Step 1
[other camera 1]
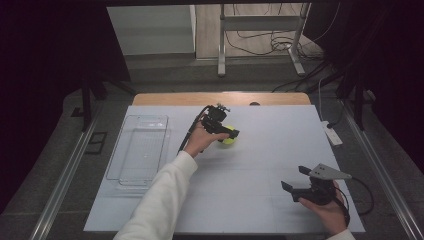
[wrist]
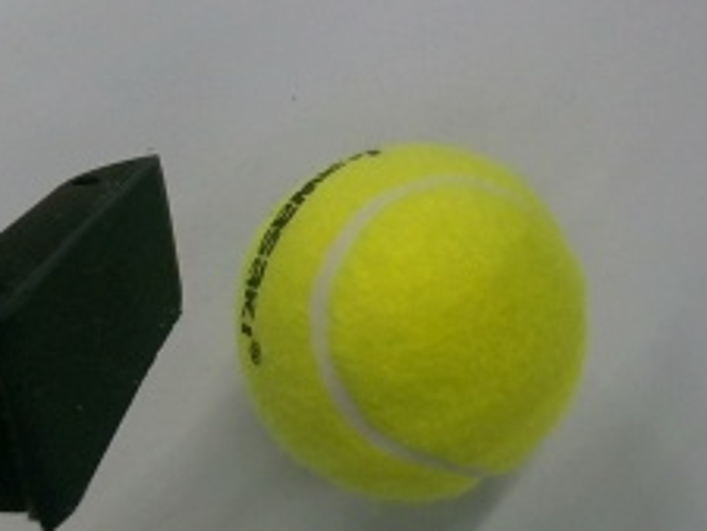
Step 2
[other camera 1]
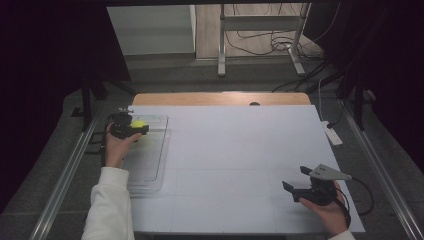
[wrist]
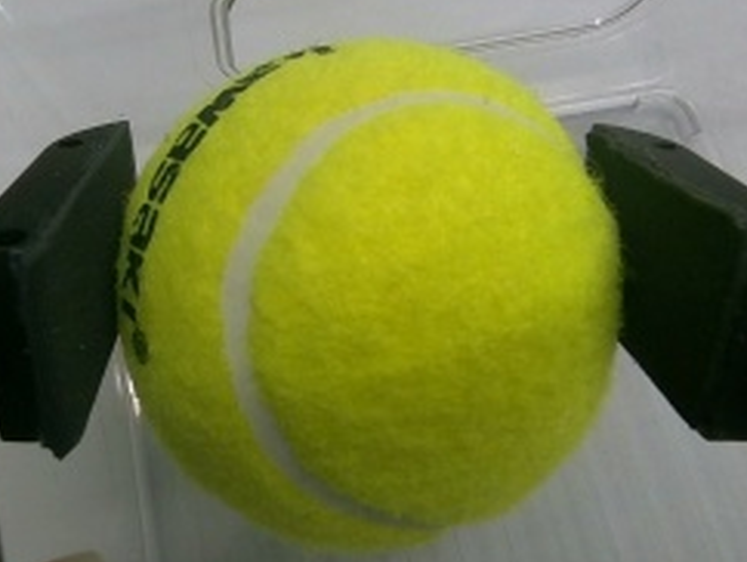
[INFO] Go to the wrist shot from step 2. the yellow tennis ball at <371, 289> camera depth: 5.8 centimetres
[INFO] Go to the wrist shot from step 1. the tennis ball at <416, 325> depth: 10.2 centimetres
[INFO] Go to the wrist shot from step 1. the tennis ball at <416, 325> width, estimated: 6.0 centimetres
